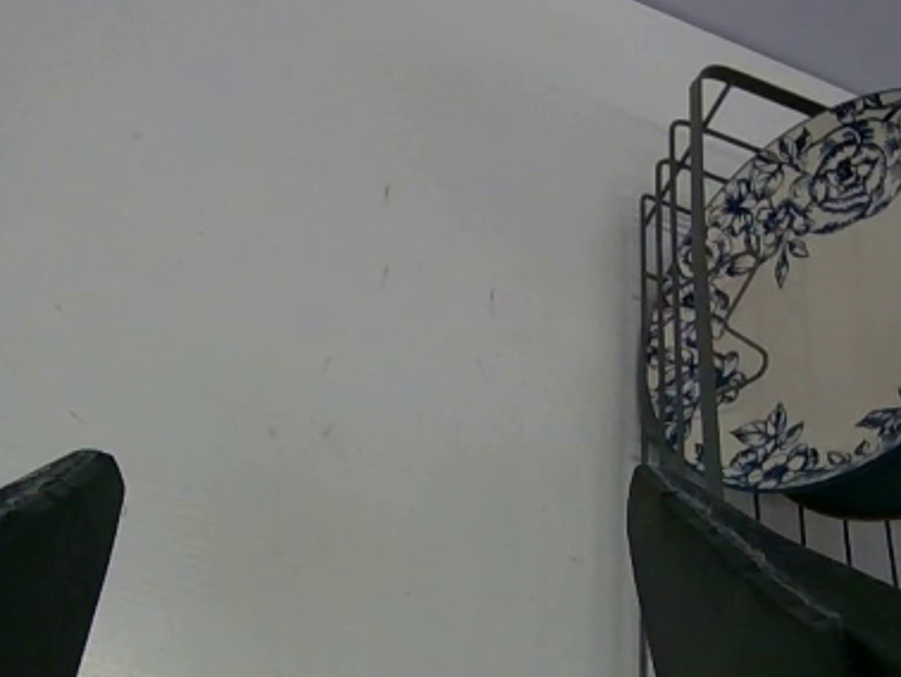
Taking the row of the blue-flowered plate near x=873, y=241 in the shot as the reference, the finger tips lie below it.
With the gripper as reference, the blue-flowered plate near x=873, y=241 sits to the right.
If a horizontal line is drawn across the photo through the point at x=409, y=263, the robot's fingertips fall below it.
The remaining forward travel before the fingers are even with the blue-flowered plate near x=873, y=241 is 25.7 centimetres.
